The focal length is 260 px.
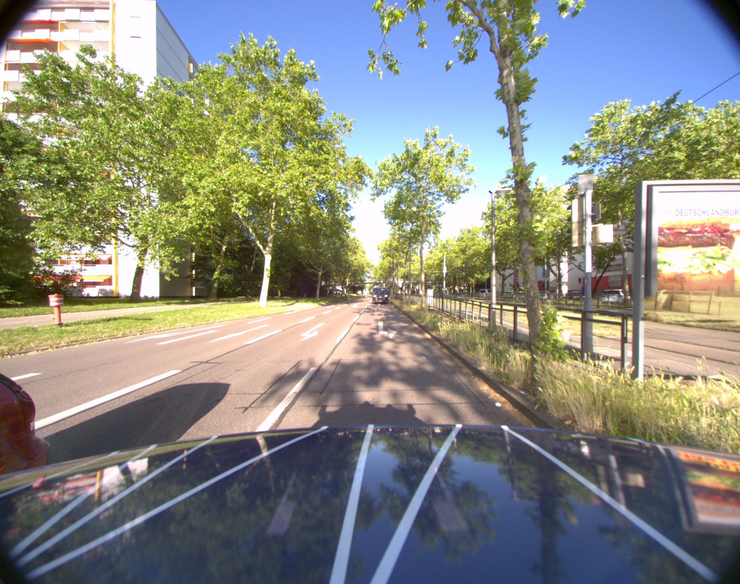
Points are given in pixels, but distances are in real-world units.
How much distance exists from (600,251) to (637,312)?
2.86 m

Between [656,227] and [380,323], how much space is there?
1128cm

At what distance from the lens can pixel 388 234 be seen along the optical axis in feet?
89.1

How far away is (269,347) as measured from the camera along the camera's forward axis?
8.49 metres

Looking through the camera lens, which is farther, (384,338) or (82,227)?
(82,227)

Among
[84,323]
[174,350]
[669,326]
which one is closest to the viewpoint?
[669,326]

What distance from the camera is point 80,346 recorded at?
8.65 m

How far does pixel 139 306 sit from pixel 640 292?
25127mm

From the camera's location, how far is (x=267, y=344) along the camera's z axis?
9102mm

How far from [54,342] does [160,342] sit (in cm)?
284

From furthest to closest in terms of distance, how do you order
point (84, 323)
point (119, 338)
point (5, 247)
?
point (5, 247) → point (84, 323) → point (119, 338)

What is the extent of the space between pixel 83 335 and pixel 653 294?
15485mm

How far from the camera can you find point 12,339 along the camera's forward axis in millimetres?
8284

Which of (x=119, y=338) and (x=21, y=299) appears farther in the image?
(x=21, y=299)

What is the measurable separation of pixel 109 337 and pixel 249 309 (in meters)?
10.6

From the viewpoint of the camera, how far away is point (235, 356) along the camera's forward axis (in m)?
7.51

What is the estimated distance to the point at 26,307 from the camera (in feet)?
46.1

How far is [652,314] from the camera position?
10.5 feet

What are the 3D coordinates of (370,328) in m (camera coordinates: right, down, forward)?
(-0.03, 1.55, 11.90)

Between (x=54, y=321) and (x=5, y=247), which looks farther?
(x=5, y=247)

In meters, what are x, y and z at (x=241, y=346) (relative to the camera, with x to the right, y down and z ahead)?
(-4.31, 1.73, 8.65)

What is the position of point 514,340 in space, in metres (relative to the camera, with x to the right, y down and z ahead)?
(3.49, 1.10, 6.36)

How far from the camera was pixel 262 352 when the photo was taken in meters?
7.85
